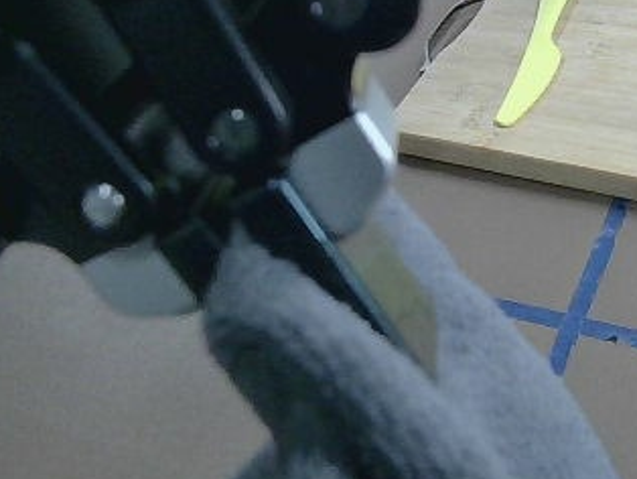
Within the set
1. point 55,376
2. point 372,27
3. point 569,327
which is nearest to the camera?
point 372,27

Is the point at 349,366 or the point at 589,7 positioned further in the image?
the point at 589,7

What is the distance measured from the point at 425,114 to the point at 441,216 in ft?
0.24

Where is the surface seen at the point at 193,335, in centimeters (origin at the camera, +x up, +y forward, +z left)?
(-4.8, 48.2, 6.1)

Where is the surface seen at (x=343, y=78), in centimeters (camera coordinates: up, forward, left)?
(2.1, 12.1, -0.3)

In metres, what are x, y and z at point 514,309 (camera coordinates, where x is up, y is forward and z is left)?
(-0.033, 0.439, -0.093)

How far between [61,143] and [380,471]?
5.9 centimetres

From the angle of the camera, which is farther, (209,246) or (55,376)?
(55,376)

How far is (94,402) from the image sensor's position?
0.47m

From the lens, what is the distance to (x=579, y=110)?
1.660ft

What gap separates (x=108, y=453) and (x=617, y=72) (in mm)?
338

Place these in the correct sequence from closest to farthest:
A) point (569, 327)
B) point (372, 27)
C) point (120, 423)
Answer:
point (372, 27)
point (569, 327)
point (120, 423)

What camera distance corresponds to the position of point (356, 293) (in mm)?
135

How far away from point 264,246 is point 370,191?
0.02m

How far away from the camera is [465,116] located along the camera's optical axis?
1.729ft

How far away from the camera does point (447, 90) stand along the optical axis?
0.55 meters

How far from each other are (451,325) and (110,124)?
0.221 feet

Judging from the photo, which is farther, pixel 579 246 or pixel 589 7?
pixel 589 7

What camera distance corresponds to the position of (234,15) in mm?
118

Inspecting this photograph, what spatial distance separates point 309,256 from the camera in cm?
13.3

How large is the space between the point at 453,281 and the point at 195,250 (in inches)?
2.08

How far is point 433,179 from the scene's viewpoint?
0.52 meters

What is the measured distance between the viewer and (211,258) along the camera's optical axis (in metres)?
0.14
